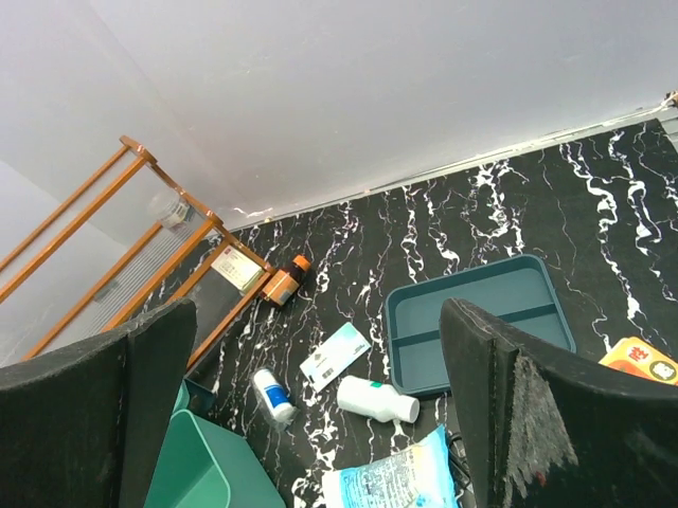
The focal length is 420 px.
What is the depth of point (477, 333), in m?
0.112
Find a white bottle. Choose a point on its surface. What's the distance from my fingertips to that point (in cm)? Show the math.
Where the fingertips would meet: at (317, 304), depth ≈ 14.9 cm
White bottle: at (366, 397), depth ≈ 51.4 cm
Ahead = object depth - fingertip depth = 51.4 - 14.9 = 36.5 cm
Right of the fingertips ≈ 4.0 cm
Down from the fingertips ≈ 15.5 cm
Straight-line distance = √(ahead² + right² + down²) = √(36.5² + 4.0² + 15.5²) = 39.9 cm
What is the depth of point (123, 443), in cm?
9.5
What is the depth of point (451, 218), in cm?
66.8
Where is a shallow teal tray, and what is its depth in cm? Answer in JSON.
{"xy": [512, 288], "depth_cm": 55.3}
